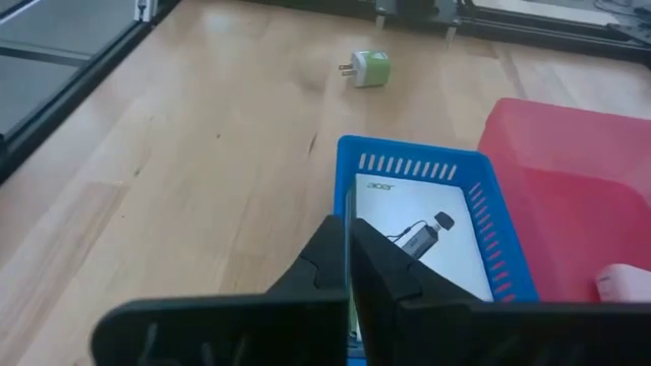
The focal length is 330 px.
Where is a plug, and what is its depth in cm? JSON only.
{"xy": [365, 69], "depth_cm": 36.4}
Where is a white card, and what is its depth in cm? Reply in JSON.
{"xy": [412, 236], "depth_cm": 21.8}
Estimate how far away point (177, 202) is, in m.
0.255
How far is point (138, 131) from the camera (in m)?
0.301
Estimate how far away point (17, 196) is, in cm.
24.4
